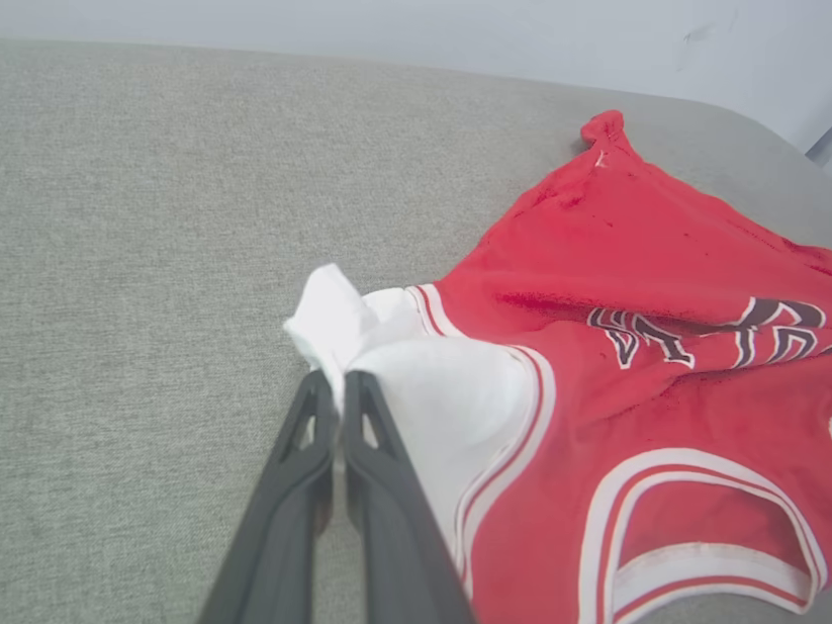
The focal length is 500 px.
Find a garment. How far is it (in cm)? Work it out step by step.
Pixel: (671, 387)
Edges: (546, 178), (819, 591)
Apparent span = √((819 − 546)² + (591 − 178)²) = 495 px
Physical span ≈ 26.7 cm
Depth = focal length × physical span ÷ apparent span = 500 × 26.7 ÷ 495 = 27.0 cm
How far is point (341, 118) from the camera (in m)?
0.344
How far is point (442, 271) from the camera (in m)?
0.269
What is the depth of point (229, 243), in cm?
24.8
